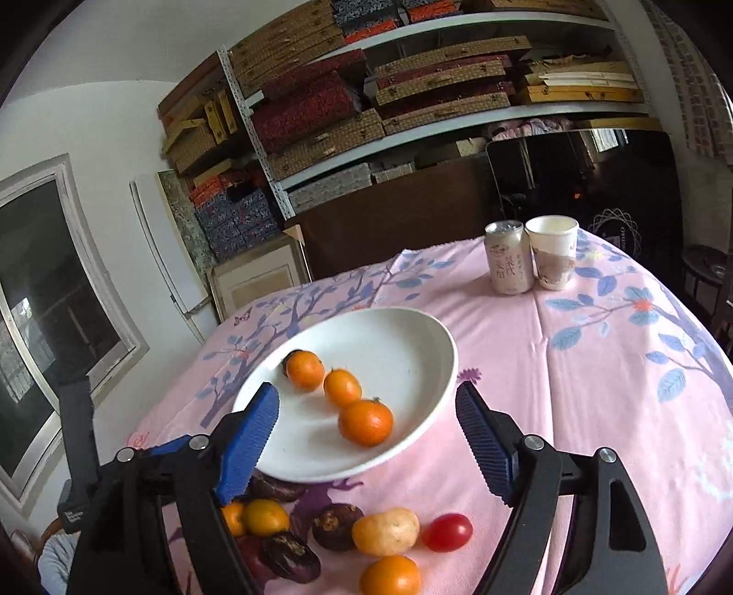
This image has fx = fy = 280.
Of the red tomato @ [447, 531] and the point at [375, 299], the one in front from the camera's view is the red tomato @ [447, 531].
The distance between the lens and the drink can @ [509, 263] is 32.5 centimetres.
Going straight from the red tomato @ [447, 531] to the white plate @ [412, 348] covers 21.4 centimetres.
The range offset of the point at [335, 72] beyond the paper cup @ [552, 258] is 48.6 centimetres.
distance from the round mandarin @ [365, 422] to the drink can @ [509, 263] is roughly 26.1 centimetres
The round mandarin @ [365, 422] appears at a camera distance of 21.3 centimetres.
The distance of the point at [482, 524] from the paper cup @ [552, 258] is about 29.9 centimetres.
